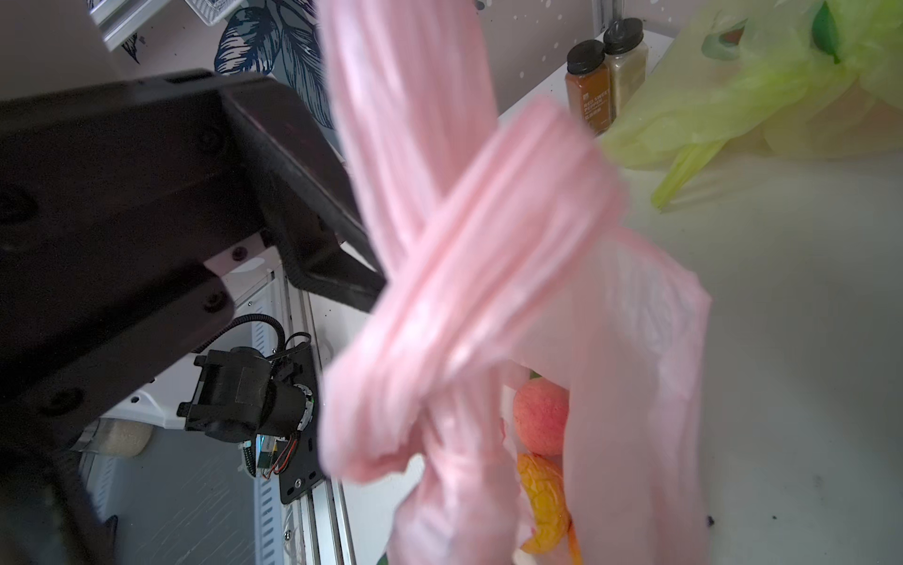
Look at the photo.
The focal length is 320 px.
> Side offset from my fingertips to the tied yellow-green bag seen at (x=785, y=73)? Answer in cm.
Looks like 22.7 cm to the right.
> How far up or down in the gripper frame must the TCP shift to be aligned with the tied yellow-green bag seen at (x=785, y=73)? Answer in cm.
10.9 cm up in the tool frame.
